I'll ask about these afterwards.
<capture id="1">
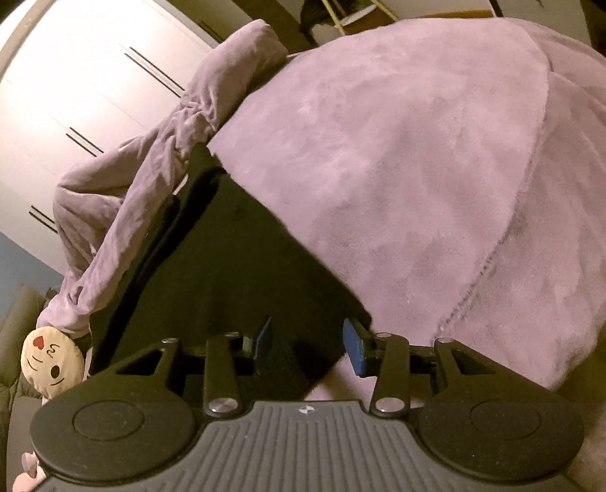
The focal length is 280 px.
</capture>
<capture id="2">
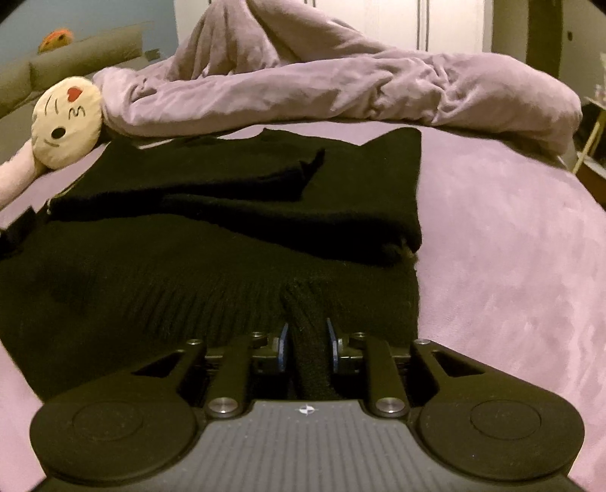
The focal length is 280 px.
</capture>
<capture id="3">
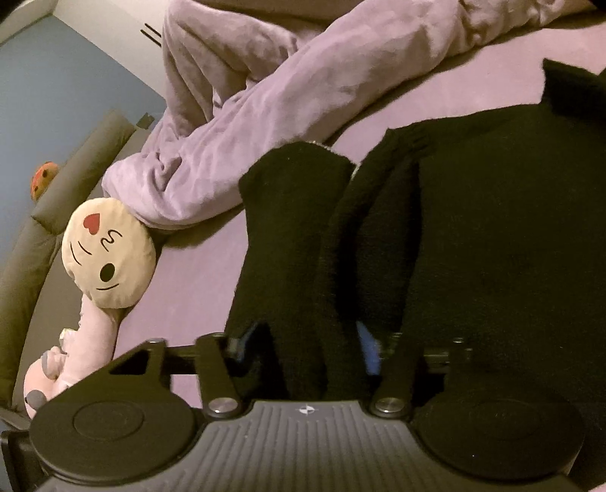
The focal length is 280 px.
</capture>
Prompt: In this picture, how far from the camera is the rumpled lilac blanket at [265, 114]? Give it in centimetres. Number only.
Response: 36.2

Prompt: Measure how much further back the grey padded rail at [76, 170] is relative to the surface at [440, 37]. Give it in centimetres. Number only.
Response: 80.8

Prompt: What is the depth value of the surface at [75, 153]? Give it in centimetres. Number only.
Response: 110.0

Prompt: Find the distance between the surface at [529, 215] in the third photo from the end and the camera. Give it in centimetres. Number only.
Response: 10.5

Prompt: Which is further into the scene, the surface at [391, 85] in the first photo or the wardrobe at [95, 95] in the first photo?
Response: wardrobe at [95, 95] in the first photo

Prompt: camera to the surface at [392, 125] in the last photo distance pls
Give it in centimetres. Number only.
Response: 29.9

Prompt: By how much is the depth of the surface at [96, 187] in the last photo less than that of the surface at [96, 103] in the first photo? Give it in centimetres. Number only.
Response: 37.1

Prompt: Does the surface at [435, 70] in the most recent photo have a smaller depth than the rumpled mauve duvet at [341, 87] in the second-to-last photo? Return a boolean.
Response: true

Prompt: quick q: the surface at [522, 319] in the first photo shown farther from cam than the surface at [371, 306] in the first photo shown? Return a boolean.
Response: false

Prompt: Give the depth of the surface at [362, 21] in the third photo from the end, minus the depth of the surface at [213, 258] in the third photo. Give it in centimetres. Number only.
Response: 109.1

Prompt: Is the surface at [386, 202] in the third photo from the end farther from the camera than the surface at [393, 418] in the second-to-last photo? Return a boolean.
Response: true

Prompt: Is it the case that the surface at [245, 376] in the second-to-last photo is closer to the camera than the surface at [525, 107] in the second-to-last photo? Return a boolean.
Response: true

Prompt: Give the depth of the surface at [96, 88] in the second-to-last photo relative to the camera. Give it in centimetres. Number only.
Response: 57.8

